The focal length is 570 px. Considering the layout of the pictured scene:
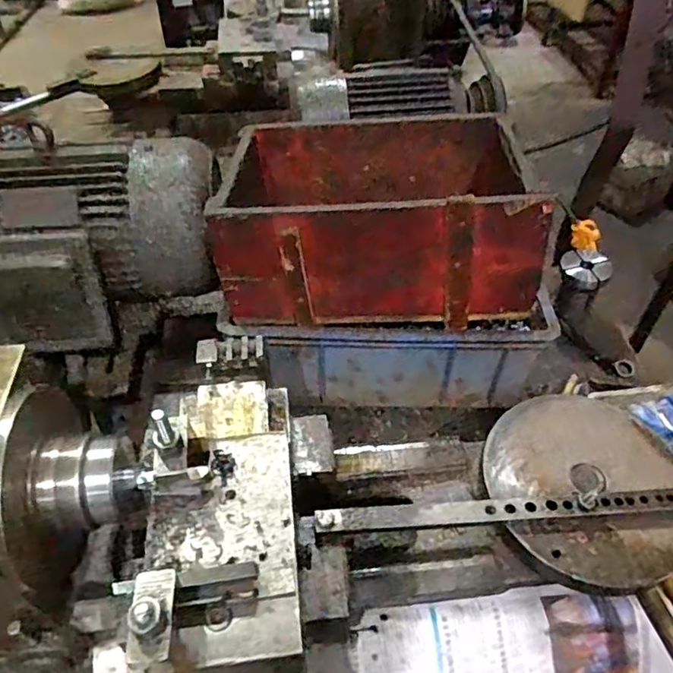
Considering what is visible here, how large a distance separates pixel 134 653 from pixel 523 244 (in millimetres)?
491

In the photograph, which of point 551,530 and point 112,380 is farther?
point 112,380

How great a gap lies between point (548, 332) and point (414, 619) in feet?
1.135

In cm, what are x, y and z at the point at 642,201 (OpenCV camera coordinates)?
(120.6, -53.2, 226.0)

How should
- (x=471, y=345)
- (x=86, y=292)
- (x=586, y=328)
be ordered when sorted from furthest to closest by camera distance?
1. (x=586, y=328)
2. (x=471, y=345)
3. (x=86, y=292)

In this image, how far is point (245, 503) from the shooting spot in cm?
45.9

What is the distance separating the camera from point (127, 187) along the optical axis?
2.092 feet

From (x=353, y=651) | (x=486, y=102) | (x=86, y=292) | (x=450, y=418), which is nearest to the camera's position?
(x=353, y=651)

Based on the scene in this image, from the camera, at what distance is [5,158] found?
644 millimetres

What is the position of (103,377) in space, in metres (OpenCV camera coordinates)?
(-0.292, 0.052, 0.718)

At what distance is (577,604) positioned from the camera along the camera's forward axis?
545 mm

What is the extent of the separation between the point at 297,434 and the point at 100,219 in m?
0.322

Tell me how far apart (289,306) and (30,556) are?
0.353 metres

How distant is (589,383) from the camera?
0.782 m

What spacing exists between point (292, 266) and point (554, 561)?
37.6cm

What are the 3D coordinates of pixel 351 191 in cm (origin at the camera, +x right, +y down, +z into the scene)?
(2.1, -20.5, 81.2)

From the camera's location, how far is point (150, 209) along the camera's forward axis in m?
0.641

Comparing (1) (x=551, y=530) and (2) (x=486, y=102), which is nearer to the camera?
(1) (x=551, y=530)

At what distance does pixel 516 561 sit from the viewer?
51.1 cm

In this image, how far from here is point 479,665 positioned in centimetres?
53.6

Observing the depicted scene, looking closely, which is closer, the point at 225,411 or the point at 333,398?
the point at 225,411

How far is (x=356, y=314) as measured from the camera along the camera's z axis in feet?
2.207

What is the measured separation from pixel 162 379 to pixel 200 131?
0.919 meters
